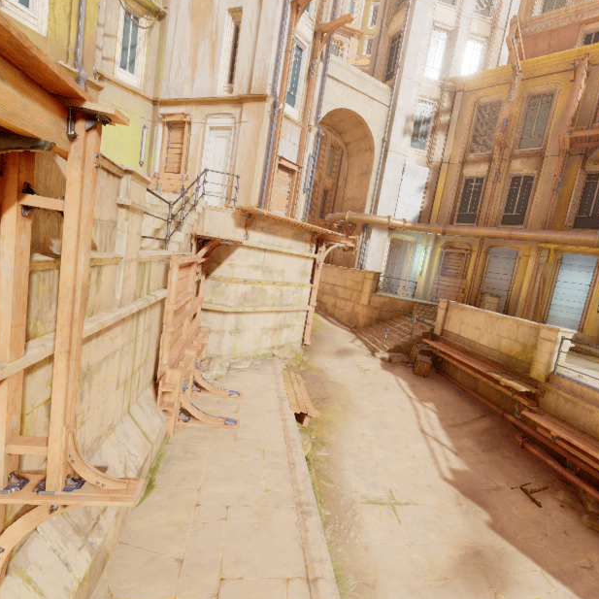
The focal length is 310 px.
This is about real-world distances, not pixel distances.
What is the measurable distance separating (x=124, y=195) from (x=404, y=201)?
16977mm

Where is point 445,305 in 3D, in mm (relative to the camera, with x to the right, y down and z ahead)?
(6002, 237, 12751)

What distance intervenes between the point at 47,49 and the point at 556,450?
1701 cm

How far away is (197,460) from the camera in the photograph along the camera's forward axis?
222 inches

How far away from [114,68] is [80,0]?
4.27m

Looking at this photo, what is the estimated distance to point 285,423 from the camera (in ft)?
23.9

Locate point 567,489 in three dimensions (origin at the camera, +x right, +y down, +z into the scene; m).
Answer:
(6.03, 4.28, 6.98)

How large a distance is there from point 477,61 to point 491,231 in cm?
1067

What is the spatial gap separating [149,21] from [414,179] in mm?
14704

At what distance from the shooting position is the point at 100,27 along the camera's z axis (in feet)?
39.1

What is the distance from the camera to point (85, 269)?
82.4 inches

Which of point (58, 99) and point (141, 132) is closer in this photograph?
point (58, 99)

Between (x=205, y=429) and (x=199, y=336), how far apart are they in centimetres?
322

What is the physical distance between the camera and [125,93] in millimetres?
12951

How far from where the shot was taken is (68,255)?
6.59 feet

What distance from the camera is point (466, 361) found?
33.2ft

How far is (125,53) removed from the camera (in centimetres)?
1327

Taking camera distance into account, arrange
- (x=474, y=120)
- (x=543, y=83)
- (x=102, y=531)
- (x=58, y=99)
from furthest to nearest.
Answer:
(x=474, y=120), (x=543, y=83), (x=102, y=531), (x=58, y=99)

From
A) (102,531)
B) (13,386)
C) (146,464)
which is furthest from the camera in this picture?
(146,464)

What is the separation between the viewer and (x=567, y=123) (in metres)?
13.2

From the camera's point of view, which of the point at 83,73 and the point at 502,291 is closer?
the point at 83,73

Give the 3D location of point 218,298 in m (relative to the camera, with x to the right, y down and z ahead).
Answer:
(-2.59, -0.03, 10.03)

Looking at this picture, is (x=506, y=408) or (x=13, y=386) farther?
(x=506, y=408)
